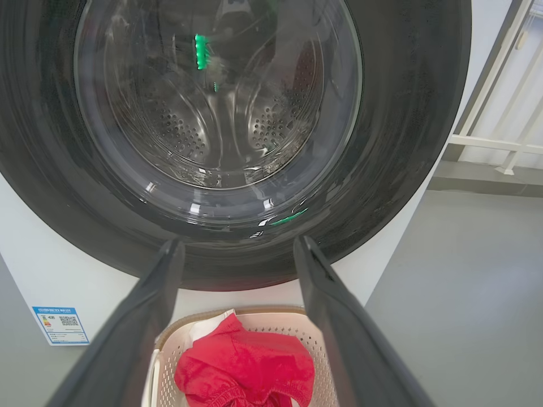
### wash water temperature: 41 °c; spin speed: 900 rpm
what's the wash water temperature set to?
41 °c

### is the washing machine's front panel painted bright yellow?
no, it's white

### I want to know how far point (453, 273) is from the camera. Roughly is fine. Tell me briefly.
The range from the camera to point (453, 273) is 82cm.

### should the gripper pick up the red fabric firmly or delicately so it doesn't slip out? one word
firmly

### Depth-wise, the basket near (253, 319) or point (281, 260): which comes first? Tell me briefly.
Between the basket near (253, 319) and point (281, 260), the one more in the foreground is point (281, 260).

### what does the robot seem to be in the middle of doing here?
it seems to be doing laundry, moving clothes between the basket and the washing machine.

